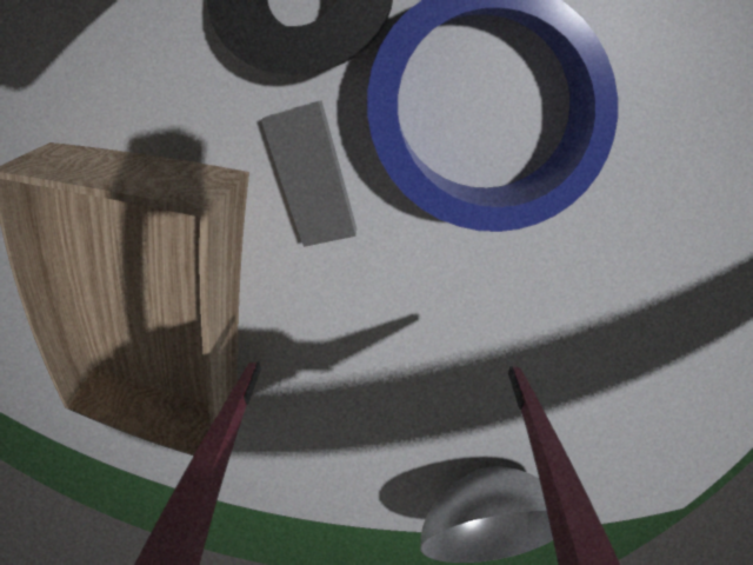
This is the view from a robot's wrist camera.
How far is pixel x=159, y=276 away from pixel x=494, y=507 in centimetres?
25.7

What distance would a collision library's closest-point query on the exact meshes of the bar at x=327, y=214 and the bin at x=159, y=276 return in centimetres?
1.6

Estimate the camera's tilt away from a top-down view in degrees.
33

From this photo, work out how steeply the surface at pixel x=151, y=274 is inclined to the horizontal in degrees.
0

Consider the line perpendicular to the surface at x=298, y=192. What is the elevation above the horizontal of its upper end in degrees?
90

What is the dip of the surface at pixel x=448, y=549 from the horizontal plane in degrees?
80

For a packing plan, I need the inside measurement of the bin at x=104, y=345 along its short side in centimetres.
11.9

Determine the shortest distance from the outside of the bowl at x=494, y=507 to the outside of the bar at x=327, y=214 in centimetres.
20.2

